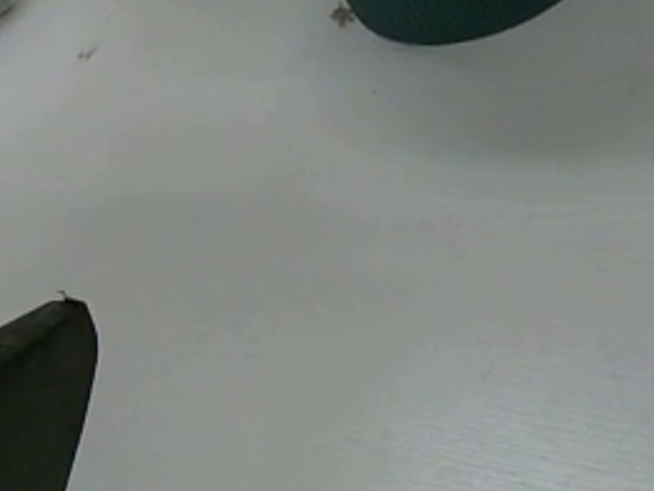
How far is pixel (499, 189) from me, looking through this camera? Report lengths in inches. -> Approximately 18.0 in.
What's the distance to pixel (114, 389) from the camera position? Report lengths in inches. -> Close to 18.9 in.
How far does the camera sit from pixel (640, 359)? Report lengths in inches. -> It's 14.8 in away.
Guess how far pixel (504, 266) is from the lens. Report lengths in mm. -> 428 mm.
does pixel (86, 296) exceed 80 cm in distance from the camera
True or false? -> false
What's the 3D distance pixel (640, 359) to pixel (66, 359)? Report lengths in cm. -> ~28.1 cm
